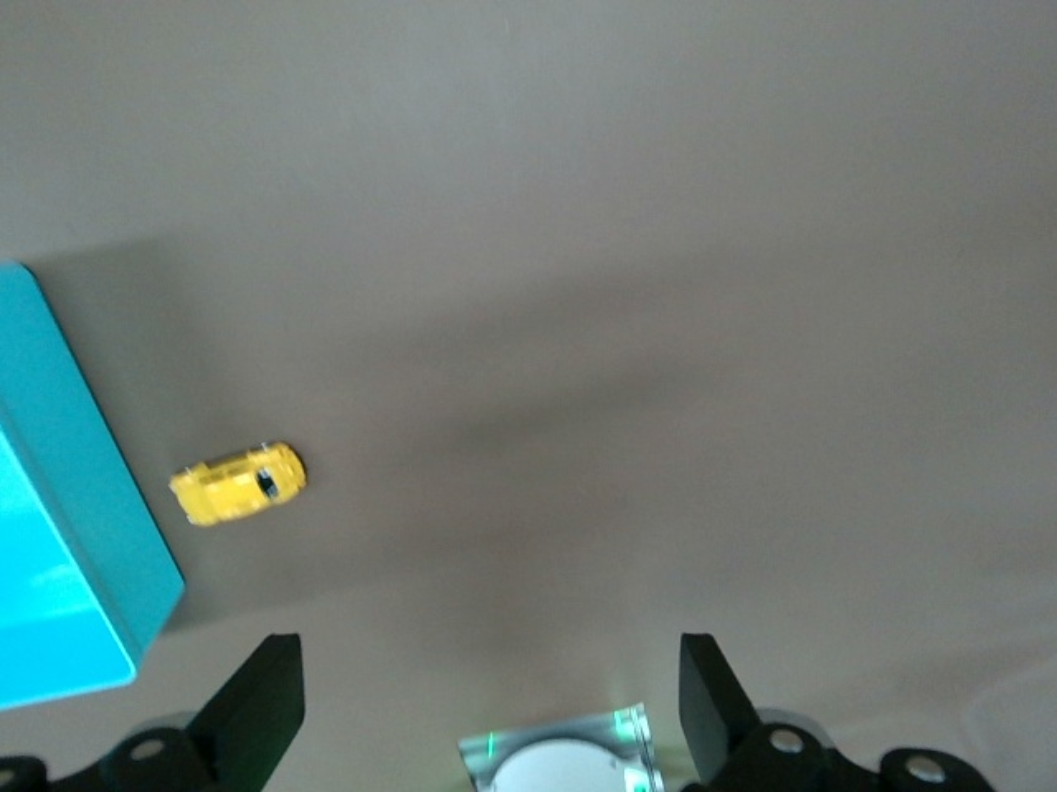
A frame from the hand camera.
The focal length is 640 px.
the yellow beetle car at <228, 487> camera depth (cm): 51.0
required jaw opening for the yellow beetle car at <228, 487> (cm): 5.1
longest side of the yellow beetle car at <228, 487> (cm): 10.5
